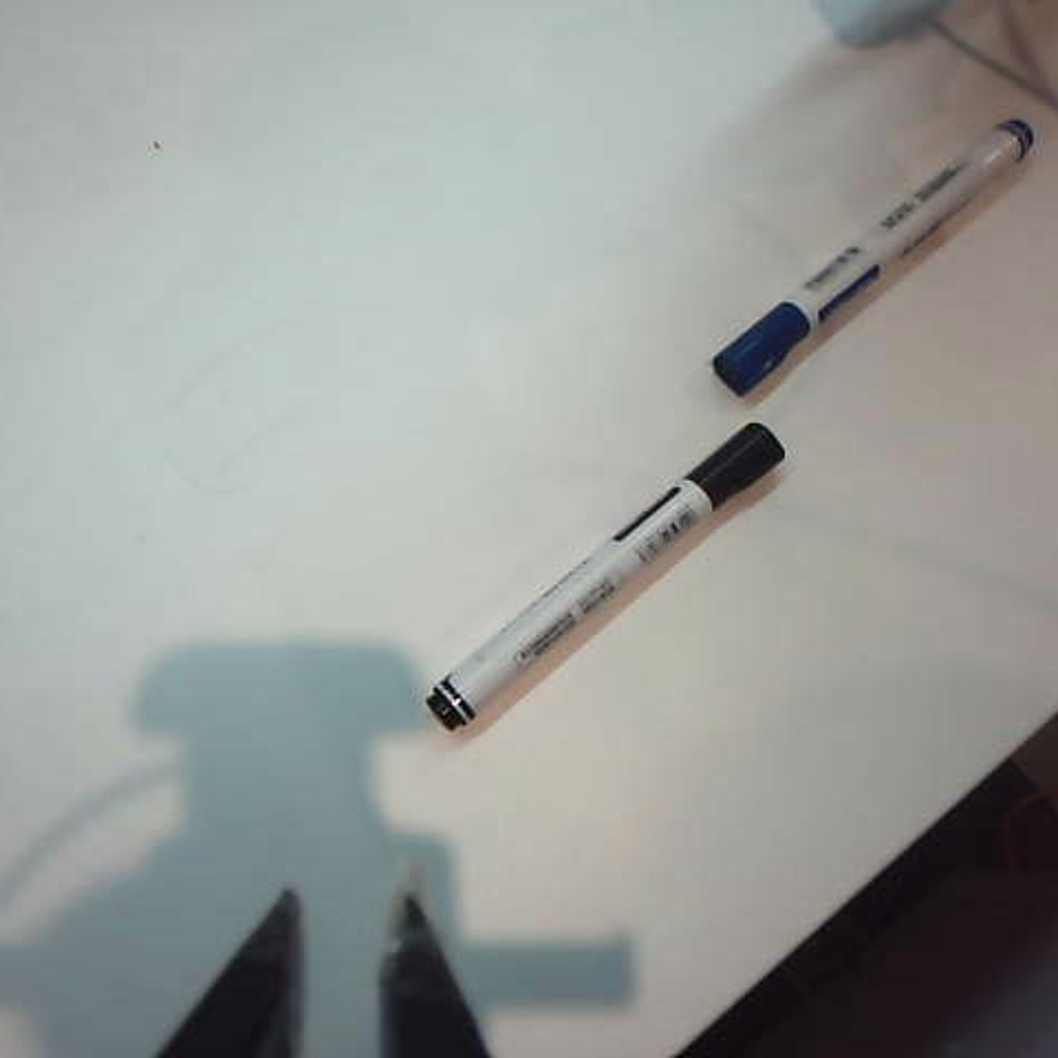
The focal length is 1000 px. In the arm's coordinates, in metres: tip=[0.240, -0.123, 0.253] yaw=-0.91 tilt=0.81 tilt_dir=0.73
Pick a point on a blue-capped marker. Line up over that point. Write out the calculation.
Blue-capped marker: pixel (920, 214)
Going straight down, the gripper lands at: (459, 868)
Error right in the picture ≈ 0.155 m
Error up in the picture ≈ 0.220 m
Picture right, in the arm's axes = (cos(yaw), sin(yaw)) = (cos(-0.91), sin(-0.91)) = (0.614, -0.790)
Picture up, in the arm's axes = (-sin(yaw), cos(yaw)) = (0.790, 0.614)
Move = error right · picture right + error up · picture up = 0.155 · (0.614, -0.790) + 0.220 · (0.790, 0.614) = (0.269, 0.013) m
Goal = tip + move = (0.240, -0.123) + (0.269, 0.013) = (0.509, -0.110) m
Distance to move = √(0.269² + 0.013²) = 0.269 m
Lined up before moving (within 0.02 m)? 0.269 ≥ 0.02, so no
